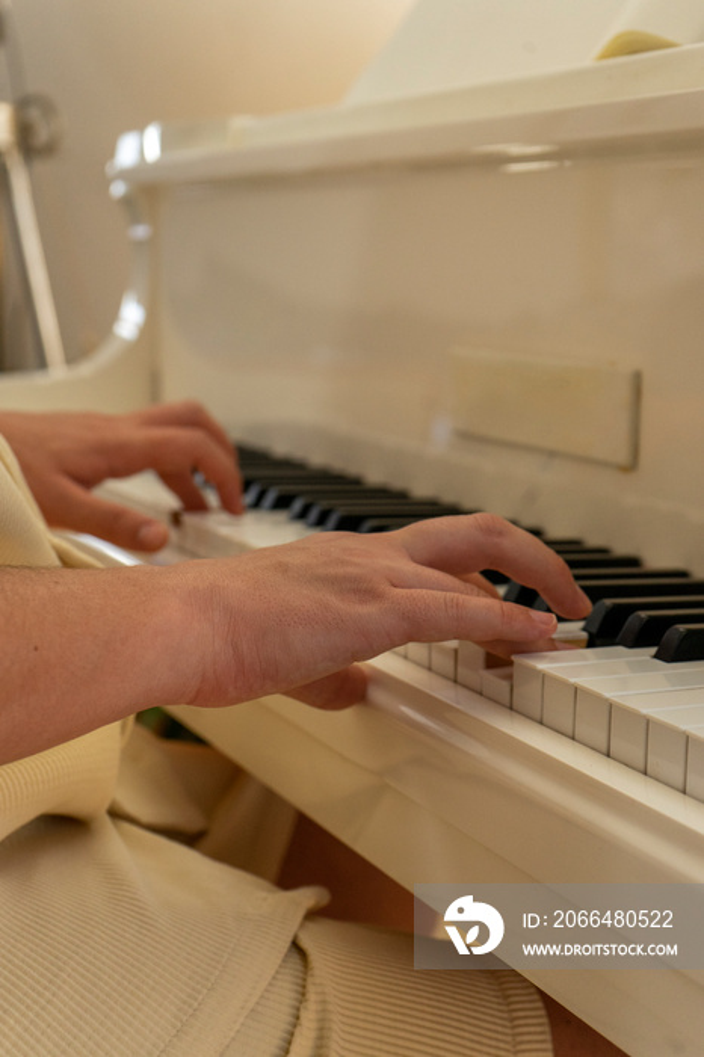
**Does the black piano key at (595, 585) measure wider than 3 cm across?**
no

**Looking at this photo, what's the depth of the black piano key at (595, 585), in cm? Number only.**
72.8

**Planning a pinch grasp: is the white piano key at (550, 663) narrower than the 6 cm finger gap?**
yes

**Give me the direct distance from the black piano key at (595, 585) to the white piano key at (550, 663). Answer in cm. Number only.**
8.5

